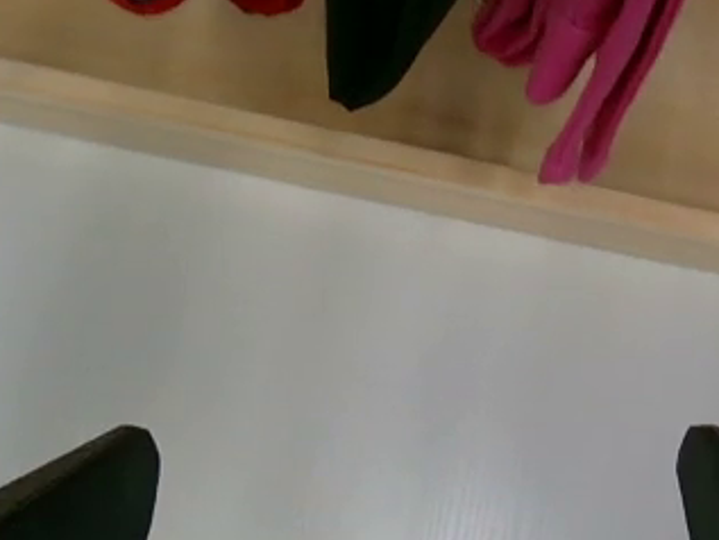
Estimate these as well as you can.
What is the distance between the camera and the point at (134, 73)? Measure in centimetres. about 51.3 cm
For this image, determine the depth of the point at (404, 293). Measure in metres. about 0.494 m
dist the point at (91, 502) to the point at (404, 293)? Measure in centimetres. about 37.7 cm
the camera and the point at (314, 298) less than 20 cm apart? nope
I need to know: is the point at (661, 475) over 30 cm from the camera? yep
